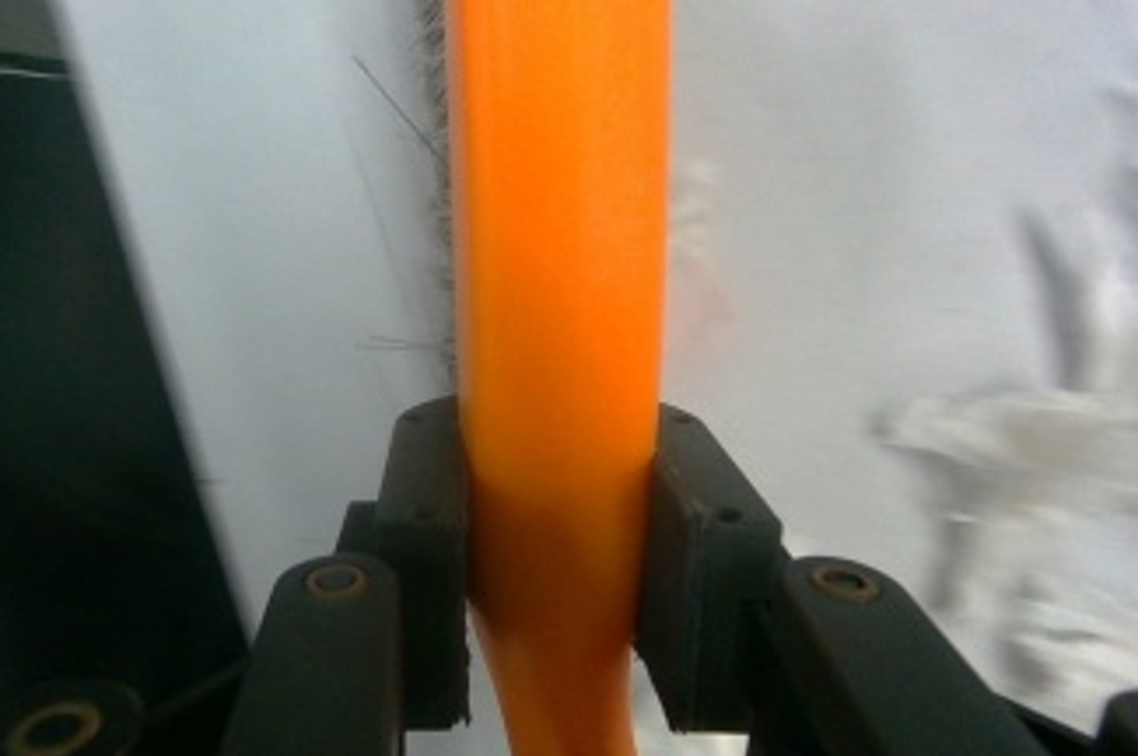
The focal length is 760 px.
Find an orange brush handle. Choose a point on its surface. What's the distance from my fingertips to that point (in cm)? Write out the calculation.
Where the fingertips would meet: pixel (534, 477), depth: about 11.2 cm
Orange brush handle: pixel (561, 61), depth: about 7.6 cm
Forward = object depth - fingertip depth = 7.6 - 11.2 = -3.6 cm
Right of the fingertips: about 0.0 cm
Down from the fingertips: about -4.4 cm
Straight-line distance = sqrt(forward^2 + right^2 + down^2) = sqrt((-3.6)^2 + 0.0^2 + (-4.4)^2) = 5.7 cm
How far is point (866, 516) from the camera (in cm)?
14.7
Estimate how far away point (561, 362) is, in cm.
8.3
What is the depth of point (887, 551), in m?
0.15
